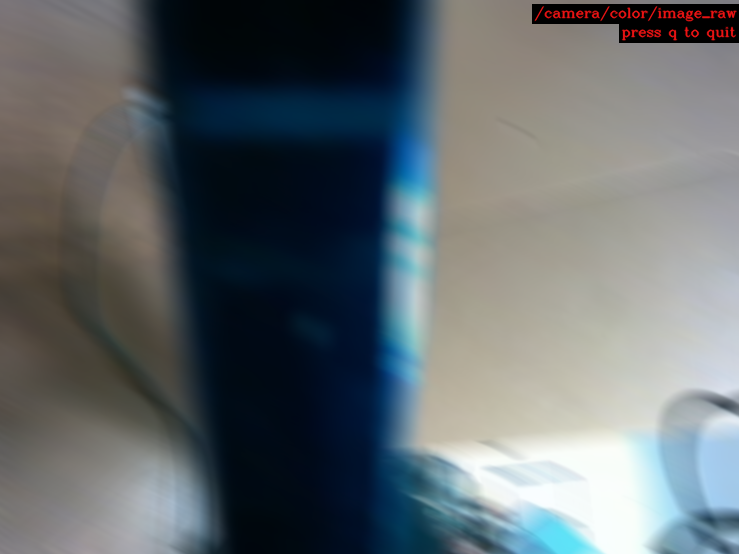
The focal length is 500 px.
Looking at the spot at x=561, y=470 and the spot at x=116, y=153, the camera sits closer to the spot at x=116, y=153.
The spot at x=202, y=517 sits 41.0 cm from the camera.
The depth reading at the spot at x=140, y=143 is 42.7 cm.
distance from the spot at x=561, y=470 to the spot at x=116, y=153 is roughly 276.3 cm
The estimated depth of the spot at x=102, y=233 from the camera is 35.9 cm.
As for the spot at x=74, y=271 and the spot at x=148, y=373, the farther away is the spot at x=148, y=373.
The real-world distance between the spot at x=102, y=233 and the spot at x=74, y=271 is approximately 4.5 cm.
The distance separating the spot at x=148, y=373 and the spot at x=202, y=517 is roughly 13.5 cm.
